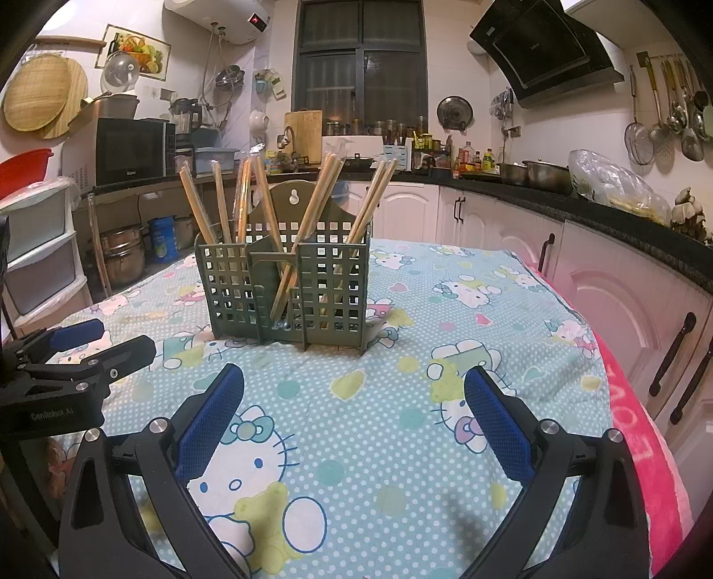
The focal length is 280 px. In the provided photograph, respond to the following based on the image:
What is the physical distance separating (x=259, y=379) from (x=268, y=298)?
0.082m

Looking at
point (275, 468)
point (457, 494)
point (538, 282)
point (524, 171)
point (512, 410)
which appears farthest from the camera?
point (524, 171)

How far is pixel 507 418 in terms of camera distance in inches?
2.82

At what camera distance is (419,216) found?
1.615m

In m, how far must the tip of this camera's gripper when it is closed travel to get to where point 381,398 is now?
0.094

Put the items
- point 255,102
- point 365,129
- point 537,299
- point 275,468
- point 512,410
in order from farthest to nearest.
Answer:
point 365,129 → point 255,102 → point 537,299 → point 275,468 → point 512,410

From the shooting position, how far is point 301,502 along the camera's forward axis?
4.92 inches

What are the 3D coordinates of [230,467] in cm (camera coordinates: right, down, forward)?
(-8.2, 11.6, 14.1)

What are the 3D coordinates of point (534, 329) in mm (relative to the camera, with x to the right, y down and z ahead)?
(228, 46, 291)

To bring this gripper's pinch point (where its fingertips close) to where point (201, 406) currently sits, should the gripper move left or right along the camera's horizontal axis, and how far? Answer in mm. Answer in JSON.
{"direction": "left", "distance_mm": 51}

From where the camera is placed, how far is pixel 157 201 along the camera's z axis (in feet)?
4.027

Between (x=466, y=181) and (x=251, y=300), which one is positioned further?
(x=466, y=181)

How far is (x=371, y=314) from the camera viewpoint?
1.101ft

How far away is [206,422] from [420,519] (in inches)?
5.06

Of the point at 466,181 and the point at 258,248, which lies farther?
the point at 466,181

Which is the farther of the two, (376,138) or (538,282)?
(376,138)

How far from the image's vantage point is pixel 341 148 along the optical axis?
6.459ft

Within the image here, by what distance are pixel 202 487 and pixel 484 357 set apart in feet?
0.860

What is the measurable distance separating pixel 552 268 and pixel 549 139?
1.140 meters

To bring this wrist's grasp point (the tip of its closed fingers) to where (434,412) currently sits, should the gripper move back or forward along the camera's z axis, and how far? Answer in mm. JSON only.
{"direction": "forward", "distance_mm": 62}

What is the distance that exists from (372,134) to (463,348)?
2155mm

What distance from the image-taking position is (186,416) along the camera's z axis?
68 millimetres

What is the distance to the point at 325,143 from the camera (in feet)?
6.440

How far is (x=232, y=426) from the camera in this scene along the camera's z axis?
0.173 meters

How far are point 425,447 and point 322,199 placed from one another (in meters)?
0.219

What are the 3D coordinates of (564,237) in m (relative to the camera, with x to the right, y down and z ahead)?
(0.438, -0.117, 0.438)

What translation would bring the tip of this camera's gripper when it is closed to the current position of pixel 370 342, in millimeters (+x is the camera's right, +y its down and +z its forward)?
(16, 14, 148)
